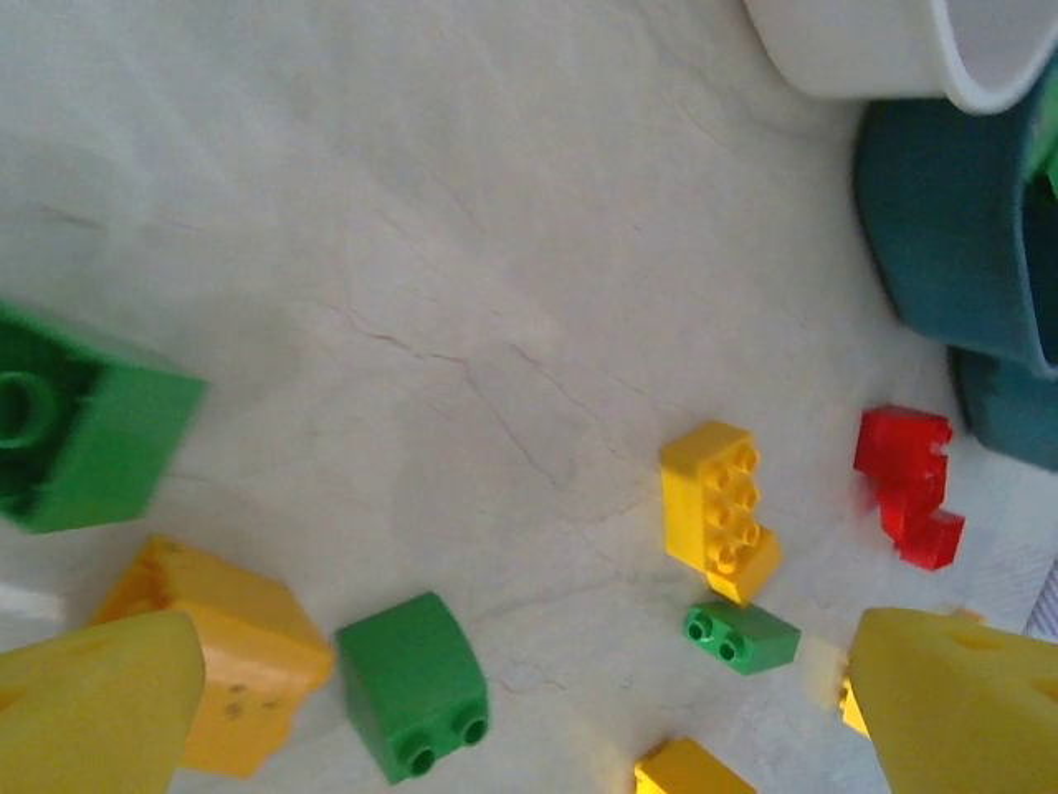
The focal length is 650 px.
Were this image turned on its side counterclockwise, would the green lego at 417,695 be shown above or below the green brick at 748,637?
below

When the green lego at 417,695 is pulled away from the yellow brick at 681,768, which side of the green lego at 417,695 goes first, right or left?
left

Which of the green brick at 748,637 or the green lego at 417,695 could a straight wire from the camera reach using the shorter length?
the green lego

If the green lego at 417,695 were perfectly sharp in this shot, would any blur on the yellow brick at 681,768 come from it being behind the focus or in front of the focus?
behind the focus

